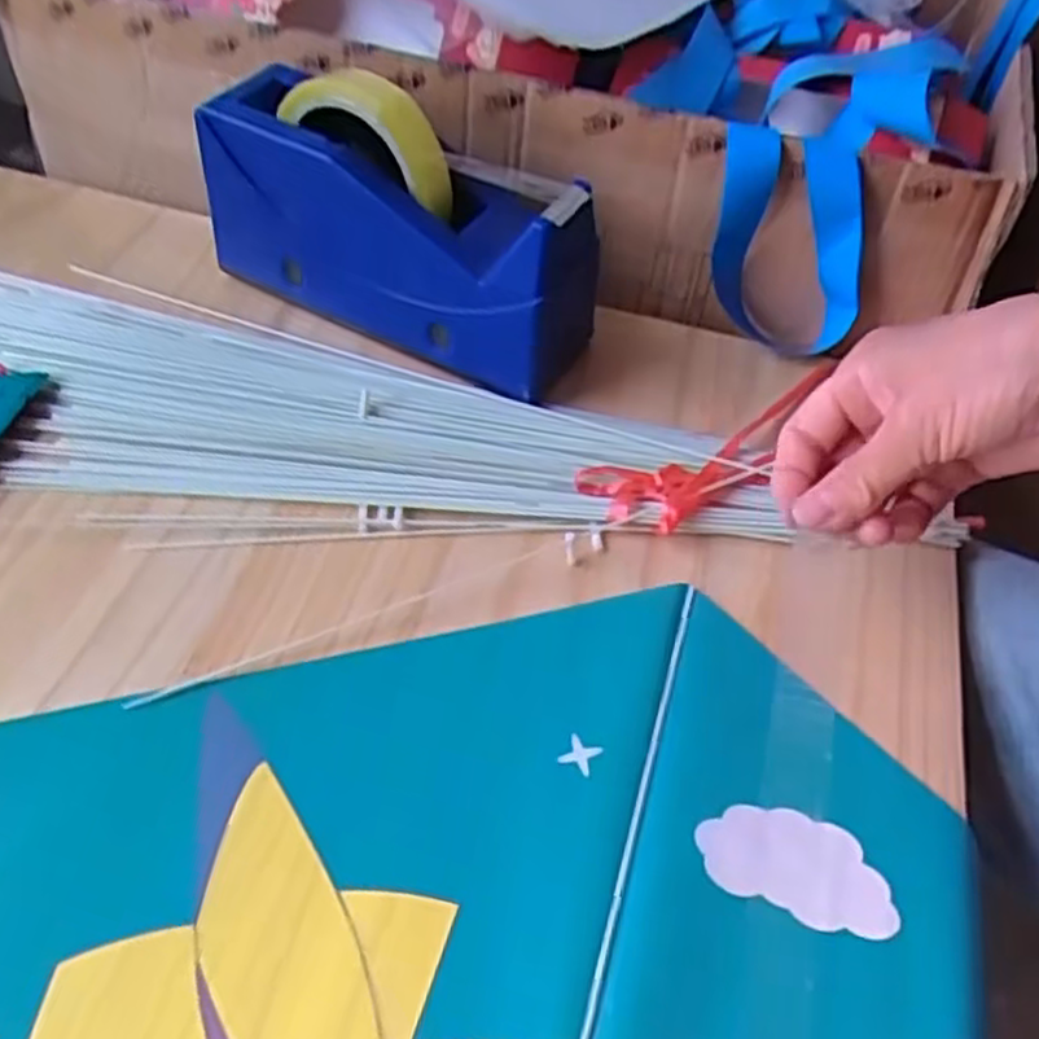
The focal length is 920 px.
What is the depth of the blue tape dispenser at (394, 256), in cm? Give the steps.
Edge pixels: (198, 152), (594, 310)
Physical size ≈ 21.6 cm
Apparent size = √((594 - 198)² + (310 - 152)²) = 426 px
Depth = focal length × physical size / apparent size = 920 × 21.6 / 426 = 46.6 cm
